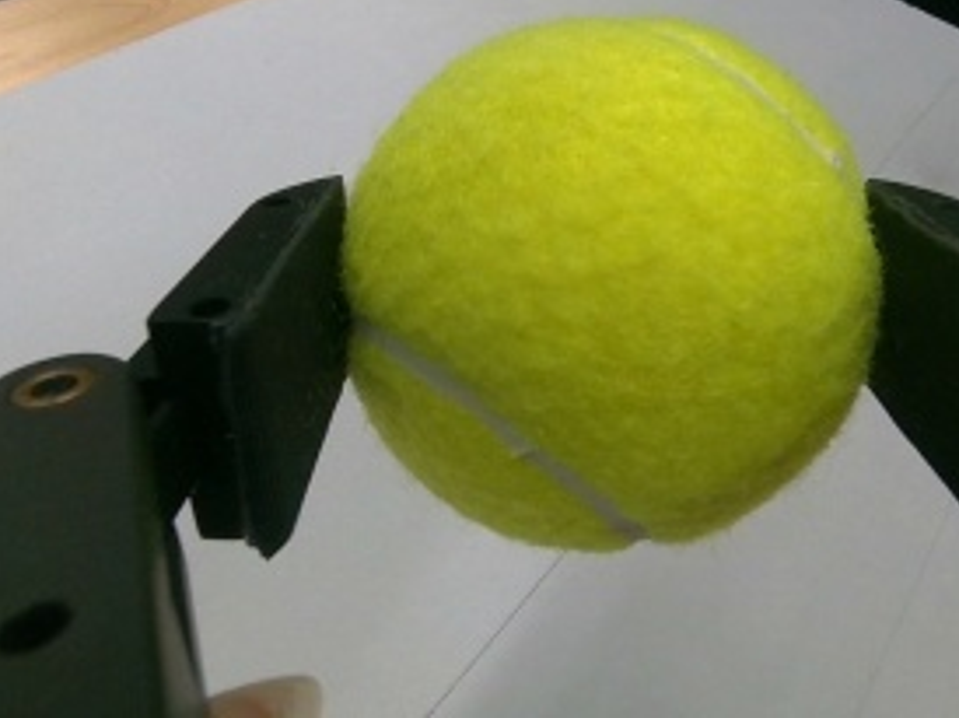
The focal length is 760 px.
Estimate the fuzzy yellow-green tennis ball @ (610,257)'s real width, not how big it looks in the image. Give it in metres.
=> 0.064 metres
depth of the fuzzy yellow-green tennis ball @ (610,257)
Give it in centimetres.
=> 7.8 centimetres
